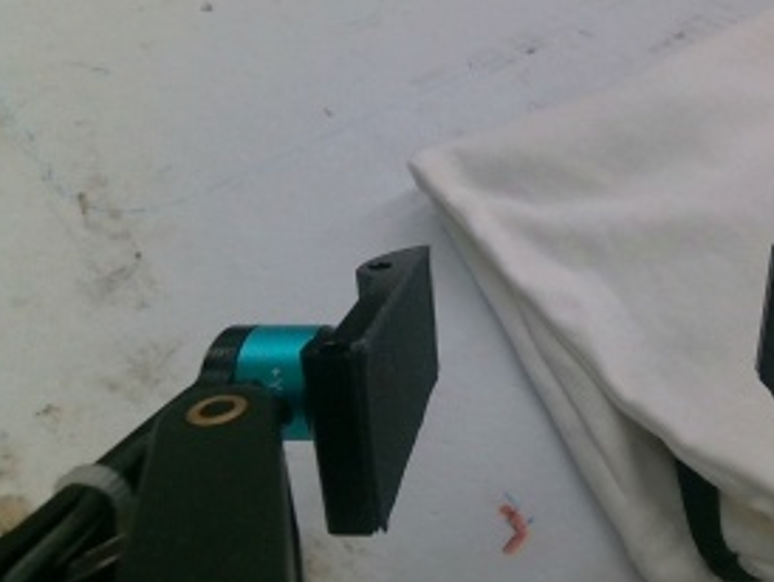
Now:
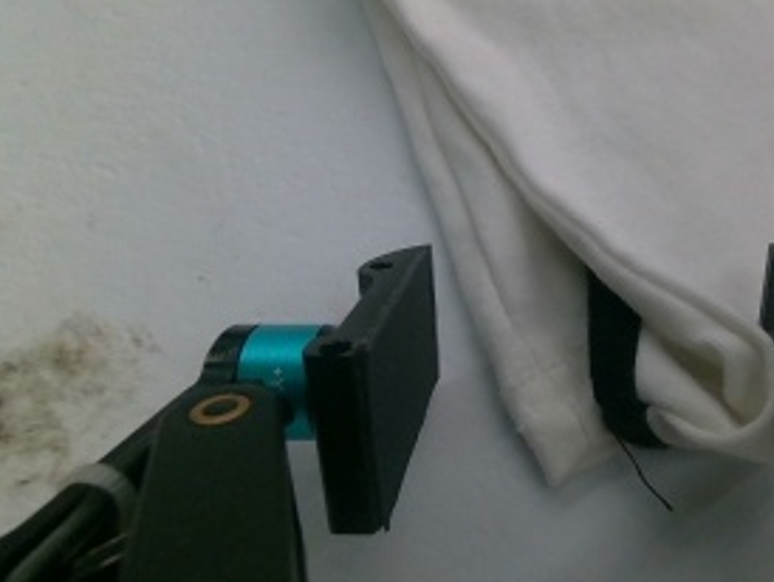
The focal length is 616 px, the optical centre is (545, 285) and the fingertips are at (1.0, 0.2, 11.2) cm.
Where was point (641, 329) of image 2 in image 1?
[719, 498]
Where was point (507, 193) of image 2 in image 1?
[604, 399]
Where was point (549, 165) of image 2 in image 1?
[628, 366]
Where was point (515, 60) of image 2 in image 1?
[585, 281]
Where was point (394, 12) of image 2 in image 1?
[473, 238]
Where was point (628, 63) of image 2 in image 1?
[671, 277]
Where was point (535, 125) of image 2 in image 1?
[610, 336]
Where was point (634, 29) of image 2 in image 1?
[664, 244]
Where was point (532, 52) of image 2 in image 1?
[598, 273]
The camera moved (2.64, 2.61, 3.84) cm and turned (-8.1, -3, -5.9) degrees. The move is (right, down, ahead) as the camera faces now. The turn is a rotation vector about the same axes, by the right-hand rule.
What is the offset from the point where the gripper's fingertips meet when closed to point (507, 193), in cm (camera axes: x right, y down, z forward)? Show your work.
Same point in image 1: (604, 399)
Lens distortion: small
With the camera's turn undone = (604, 399) rotated by (8.1, 3, 5.9) degrees = (628, 318)
Disparity in y = 318 - 193 = 125 px
Pixels from centre = 318 - 285 = 33 px
Depth = (focal length × move down - pixels from centre × move ahead) / disparity = (616 × 2.61 - 33 × 3.84) / 125 = (1607.76 - 126.72) / 125 = 1481.04 / 125 = 11.8 cm
Right of the camera = (x - centre x) × depth / focal length = (507 - 545) × 11.8 / 616 = -0.7 cm
Down from the camera = (y - centre y) × depth / focal length = (193 - 285) × 11.8 / 616 = -1.8 cm
Offset = (right, down, depth) - fingertips = (-0.7, -1.8, 11.8) - (1.0, 0.2, 11.2) = (-1.7, -2.0, 0.6) cm
Between the fingers? maybe
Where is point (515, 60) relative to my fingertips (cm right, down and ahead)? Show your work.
Same point in image 1: (585, 281)
Lens distortion: small
With the camera's turn undone = (585, 281) rotated by (8.1, 3, 5.9) degrees = (623, 199)
Disparity in y = 199 - 60 = 139 px
Pixels from centre = 199 - 285 = -86 px
Depth = (focal length × move down - pixels from centre × move ahead) / disparity = (616 × 2.61 - (-86) × 3.84) / 139 = (1607.76 - (-330.24)) / 139 = 1938 / 139 = 13.9 cm
Right of the camera = (x - centre x) × depth / focal length = (515 - 545) × 13.9 / 616 = -0.7 cm
Down from the camera = (y - centre y) × depth / focal length = (60 - 285) × 13.9 / 616 = -5.1 cm
Offset = (right, down, depth) - fingertips = (-0.7, -5.1, 13.9) - (1.0, 0.2, 11.2) = (-1.7, -5.3, 2.7) cm
Between the fingers? no
